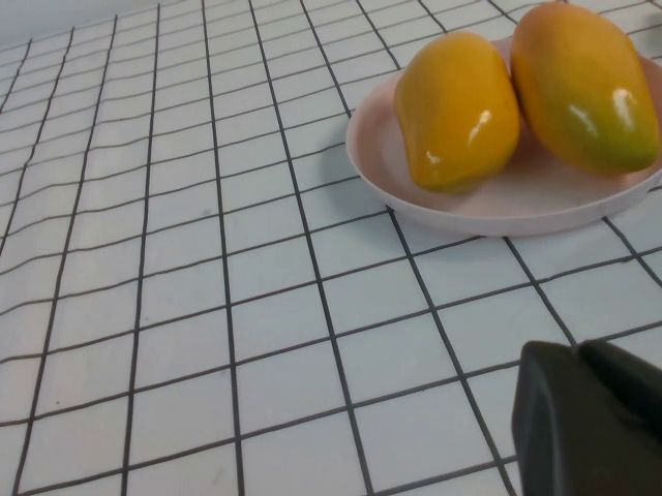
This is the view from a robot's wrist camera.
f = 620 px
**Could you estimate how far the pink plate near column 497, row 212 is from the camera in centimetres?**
About 32.9 cm.

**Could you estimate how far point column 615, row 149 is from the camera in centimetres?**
About 29.2 cm.

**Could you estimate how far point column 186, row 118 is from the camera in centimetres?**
About 48.6 cm.

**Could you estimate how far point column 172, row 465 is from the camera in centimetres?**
About 26.0 cm.

